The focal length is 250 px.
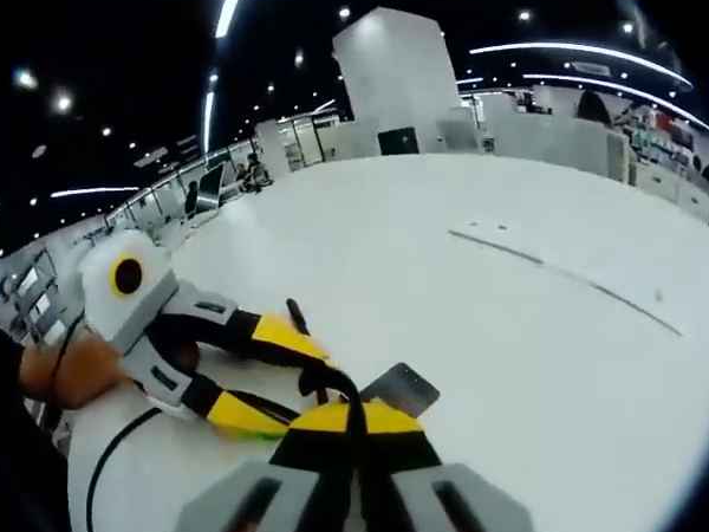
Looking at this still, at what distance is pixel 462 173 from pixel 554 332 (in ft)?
1.64

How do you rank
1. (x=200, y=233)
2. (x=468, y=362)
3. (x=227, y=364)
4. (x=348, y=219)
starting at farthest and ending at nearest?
(x=200, y=233)
(x=348, y=219)
(x=227, y=364)
(x=468, y=362)

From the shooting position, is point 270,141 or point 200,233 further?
point 270,141

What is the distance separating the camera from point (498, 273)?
0.19m

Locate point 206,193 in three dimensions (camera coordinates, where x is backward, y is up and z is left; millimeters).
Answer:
(-1000, 358, 703)

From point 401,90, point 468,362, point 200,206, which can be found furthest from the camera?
point 401,90

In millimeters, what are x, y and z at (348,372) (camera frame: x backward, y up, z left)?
(-147, -67, 4)

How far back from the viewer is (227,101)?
366.6cm

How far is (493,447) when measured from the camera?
0.08 m

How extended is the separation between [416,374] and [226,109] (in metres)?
5.87

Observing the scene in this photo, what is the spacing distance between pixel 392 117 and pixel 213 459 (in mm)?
3049

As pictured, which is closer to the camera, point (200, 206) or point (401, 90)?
point (200, 206)

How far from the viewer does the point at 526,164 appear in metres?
0.54

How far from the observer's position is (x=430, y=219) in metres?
0.32

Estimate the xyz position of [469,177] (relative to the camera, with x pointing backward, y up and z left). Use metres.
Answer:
(-0.481, 0.197, -0.251)

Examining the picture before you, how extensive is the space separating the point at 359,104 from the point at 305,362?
339.8 cm

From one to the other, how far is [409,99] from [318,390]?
282.6 cm

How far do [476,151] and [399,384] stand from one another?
8.111 feet

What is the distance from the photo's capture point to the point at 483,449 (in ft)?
0.27

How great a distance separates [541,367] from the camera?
0.11 meters

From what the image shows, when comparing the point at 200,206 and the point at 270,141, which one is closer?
the point at 200,206

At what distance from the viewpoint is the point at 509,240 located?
0.749 ft

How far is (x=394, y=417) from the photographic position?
83 millimetres
